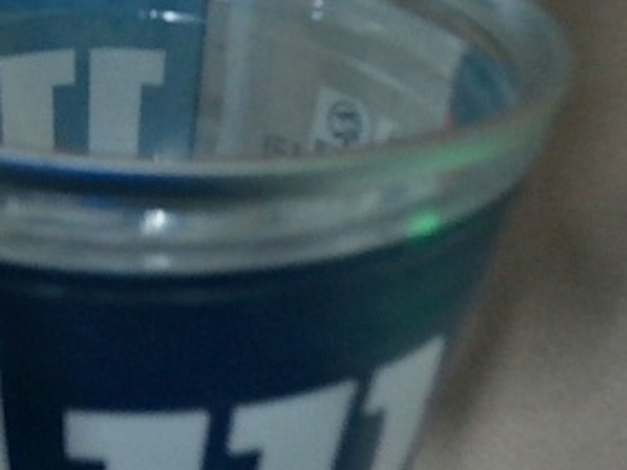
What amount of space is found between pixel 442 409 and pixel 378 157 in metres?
0.101

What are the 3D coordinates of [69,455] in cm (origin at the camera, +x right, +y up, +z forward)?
(-1.9, -1.8, 6.5)

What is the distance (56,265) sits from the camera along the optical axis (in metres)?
0.057

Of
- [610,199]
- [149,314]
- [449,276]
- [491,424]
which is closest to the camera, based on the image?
[149,314]

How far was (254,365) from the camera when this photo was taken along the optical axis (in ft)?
0.210

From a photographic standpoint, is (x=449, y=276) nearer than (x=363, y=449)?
No

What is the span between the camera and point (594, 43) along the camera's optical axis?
0.123m

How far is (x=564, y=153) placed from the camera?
0.431ft

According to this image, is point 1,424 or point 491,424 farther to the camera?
point 491,424

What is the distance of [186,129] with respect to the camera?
0.129 m

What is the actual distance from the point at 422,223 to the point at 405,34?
0.055 m

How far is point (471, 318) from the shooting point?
0.475ft

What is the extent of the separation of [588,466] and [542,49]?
0.266 ft

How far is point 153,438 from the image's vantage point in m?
0.065

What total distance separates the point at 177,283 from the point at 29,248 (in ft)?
0.034

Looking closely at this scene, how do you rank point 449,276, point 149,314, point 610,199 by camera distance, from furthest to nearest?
1. point 610,199
2. point 449,276
3. point 149,314

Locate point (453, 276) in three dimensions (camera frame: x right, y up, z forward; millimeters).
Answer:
(19, -6, 121)

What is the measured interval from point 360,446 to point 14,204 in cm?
3.8

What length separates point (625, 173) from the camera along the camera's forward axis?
13.3 centimetres

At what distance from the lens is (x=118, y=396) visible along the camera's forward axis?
6.2 cm

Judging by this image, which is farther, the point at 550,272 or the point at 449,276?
the point at 550,272

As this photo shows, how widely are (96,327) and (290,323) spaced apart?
14 mm

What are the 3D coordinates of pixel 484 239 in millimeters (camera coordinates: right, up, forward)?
(24, -1, 131)
